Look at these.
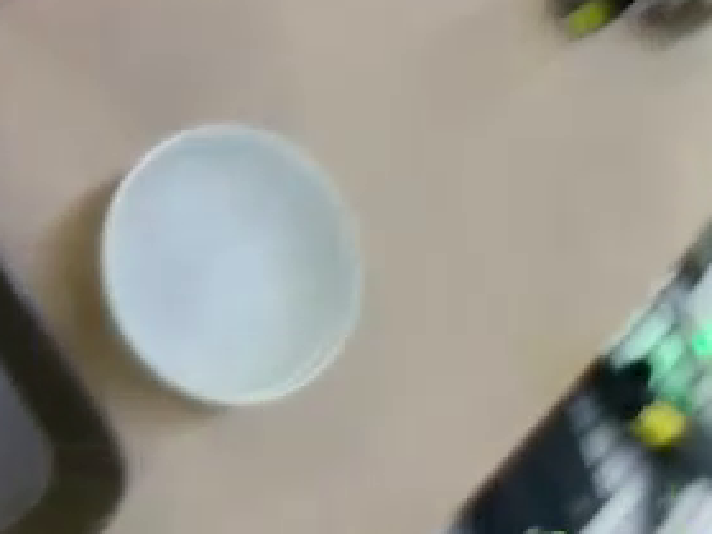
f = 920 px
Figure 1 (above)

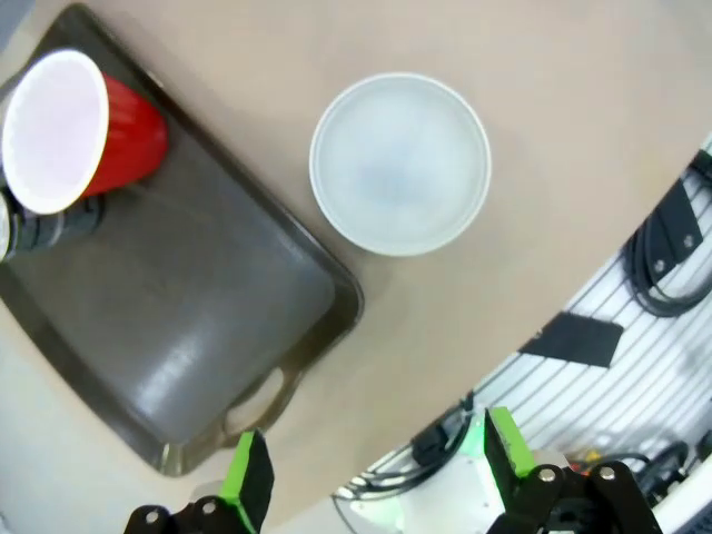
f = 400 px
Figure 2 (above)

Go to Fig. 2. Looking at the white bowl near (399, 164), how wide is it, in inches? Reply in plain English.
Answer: 4.8 in, roughly.
